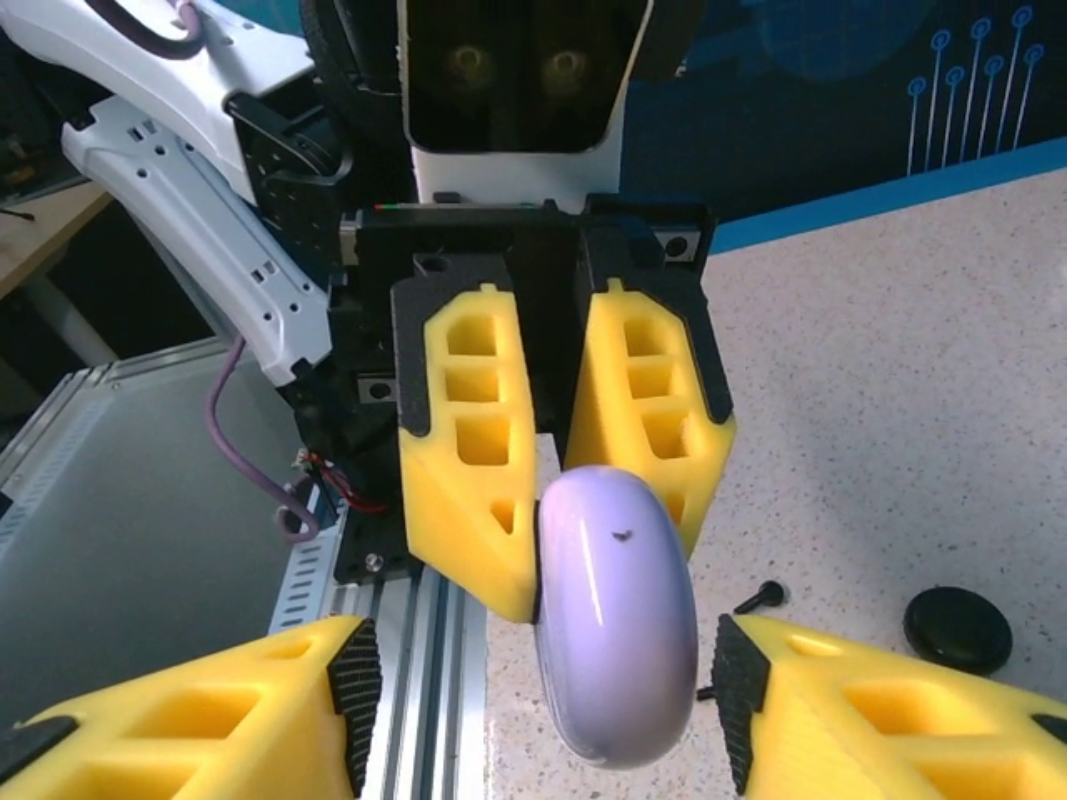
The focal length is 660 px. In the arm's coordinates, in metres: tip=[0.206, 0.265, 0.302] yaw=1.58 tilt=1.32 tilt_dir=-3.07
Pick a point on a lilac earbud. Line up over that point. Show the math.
Lilac earbud: pixel (617, 620)
Spot straight below the gripper: (545, 649)
Error right in the image ~ 0.011 m
Error up in the image ~ 0.000 m
Image right, in the arm's axes = (cos(yaw), sin(yaw)) = (cos(1.58), sin(1.58)) = (-0.009, 1.000)
Image up, in the arm's axes = (-sin(yaw), cos(yaw)) = (-1.000, -0.009)
Move = error right * image right + error up * image up = 0.011 * (-0.009, 1.000) + 0.000 * (-1.000, -0.009) = (0.000, 0.011) m
Target = tip + move = (0.206, 0.265) + (0.000, 0.011) = (0.206, 0.276) m
Length of the move = sqrt(0.000**2 + 0.011**2) = 0.011 m
Lined up to begin with (within 0.02 m)? 0.011 < 0.02, so yes
